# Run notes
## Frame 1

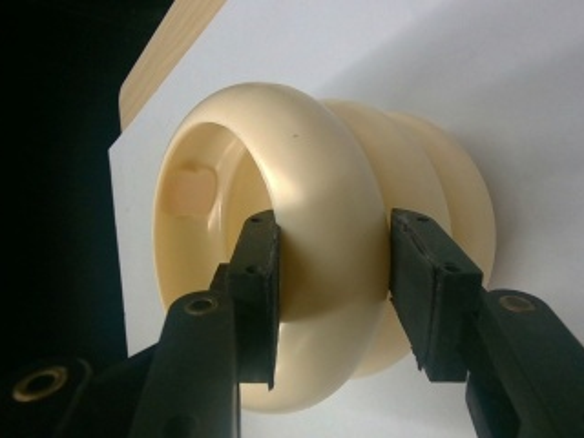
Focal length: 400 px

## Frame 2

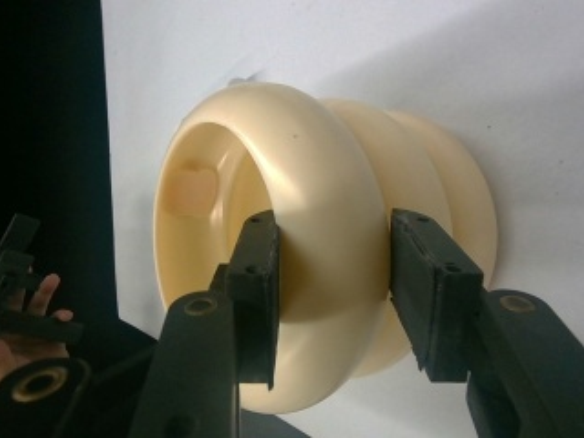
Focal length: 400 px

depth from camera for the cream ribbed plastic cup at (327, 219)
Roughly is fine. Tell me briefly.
Somewhere near 85 mm.
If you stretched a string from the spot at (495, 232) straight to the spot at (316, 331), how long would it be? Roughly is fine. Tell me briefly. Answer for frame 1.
Estimated: 102 mm.
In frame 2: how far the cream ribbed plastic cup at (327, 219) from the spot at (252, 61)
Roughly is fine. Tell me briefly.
229 mm or so.
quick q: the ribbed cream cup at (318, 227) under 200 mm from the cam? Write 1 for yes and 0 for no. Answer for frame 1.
1
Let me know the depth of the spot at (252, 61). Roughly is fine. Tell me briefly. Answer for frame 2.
Depth: 281 mm.
